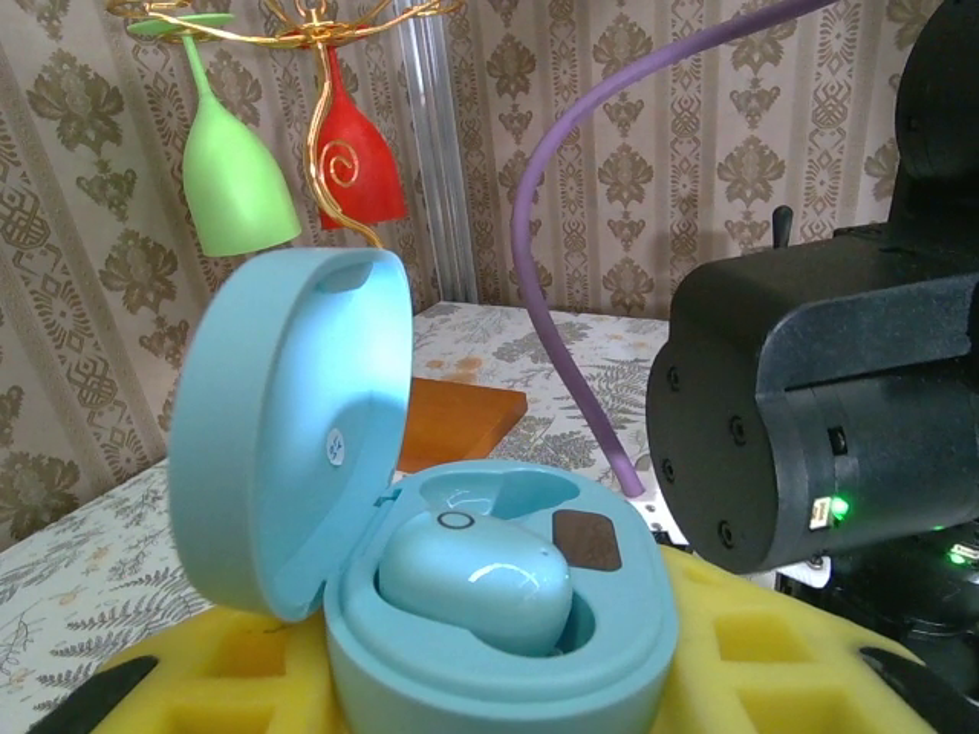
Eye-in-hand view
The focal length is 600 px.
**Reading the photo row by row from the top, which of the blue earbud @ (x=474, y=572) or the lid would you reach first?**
The lid

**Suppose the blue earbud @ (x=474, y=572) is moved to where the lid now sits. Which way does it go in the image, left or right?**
Left

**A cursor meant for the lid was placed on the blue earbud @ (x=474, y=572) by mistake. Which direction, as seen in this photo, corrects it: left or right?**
Left

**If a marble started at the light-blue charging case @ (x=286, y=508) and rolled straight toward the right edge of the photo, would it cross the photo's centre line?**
Yes

